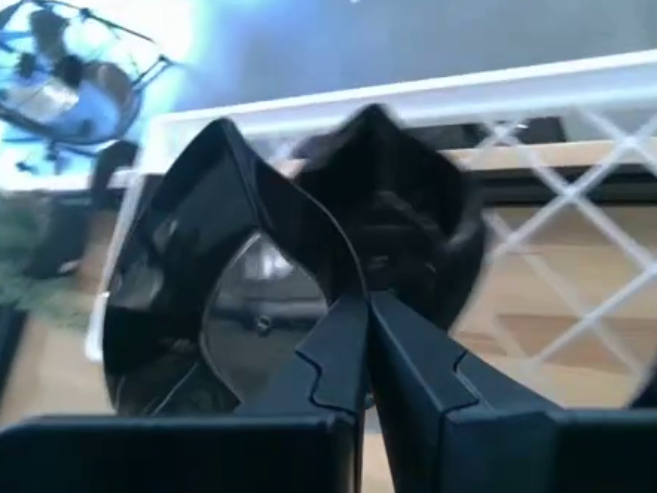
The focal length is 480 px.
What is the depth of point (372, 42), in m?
1.586
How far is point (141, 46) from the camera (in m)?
2.069
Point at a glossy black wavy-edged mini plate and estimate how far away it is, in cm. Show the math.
Pixel: (400, 196)
Edges: (309, 148), (478, 275)
Size in pixels = sqrt((478 - 309)^2 + (275 - 148)^2) = 211 px
Actual size ≈ 7.7 cm
Depth = focal length * actual size / size in pixels = 480 * 7.7 / 211 = 17.5 cm
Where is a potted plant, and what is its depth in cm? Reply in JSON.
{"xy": [21, 233], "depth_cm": 46.6}
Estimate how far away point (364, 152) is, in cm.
17.6
